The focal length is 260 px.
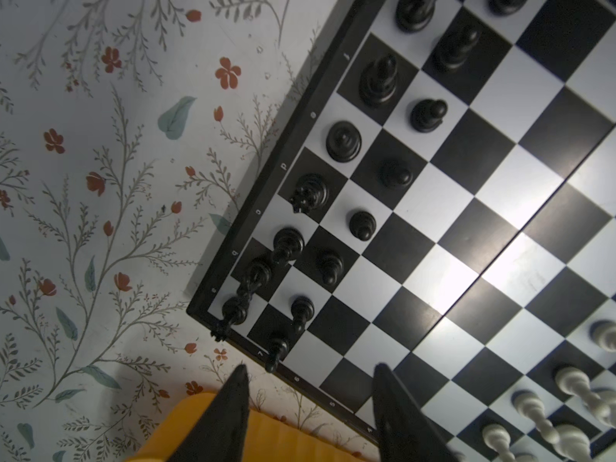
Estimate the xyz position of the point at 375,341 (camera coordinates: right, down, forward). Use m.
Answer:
(0.046, 0.070, 0.175)

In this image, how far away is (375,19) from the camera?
133mm

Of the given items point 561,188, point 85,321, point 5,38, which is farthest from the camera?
point 85,321

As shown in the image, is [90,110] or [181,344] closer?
[90,110]

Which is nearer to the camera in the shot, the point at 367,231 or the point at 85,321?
the point at 367,231

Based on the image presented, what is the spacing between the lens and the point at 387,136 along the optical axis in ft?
0.475

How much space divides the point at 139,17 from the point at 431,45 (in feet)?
0.581

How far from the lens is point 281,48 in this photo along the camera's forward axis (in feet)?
0.517

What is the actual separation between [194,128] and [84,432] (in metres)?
0.304

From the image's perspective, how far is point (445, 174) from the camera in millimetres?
145

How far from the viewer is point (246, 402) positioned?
0.300 feet

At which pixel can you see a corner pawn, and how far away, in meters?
(278, 347), 0.176 meters

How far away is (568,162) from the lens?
0.136 meters

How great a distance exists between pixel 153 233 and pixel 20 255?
0.422 feet

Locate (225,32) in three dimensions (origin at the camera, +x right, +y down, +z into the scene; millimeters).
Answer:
(-51, -114, 160)

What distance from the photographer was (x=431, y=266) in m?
0.158

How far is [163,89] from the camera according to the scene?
6.81 inches

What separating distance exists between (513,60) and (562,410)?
0.203 meters
